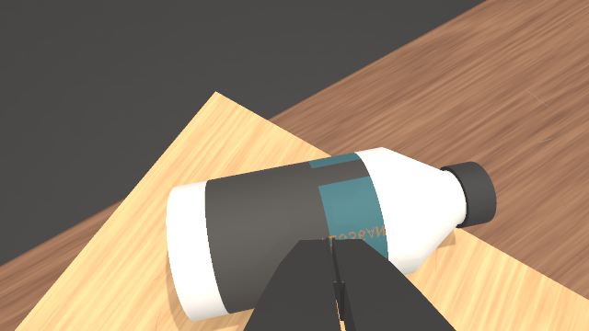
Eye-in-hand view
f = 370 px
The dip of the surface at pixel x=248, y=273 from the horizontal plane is 38°.
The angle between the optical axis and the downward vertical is 23°.
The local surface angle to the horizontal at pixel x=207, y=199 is 27°.
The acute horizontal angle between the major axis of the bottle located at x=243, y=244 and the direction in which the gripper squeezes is 11°.
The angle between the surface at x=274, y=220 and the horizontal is 2°.
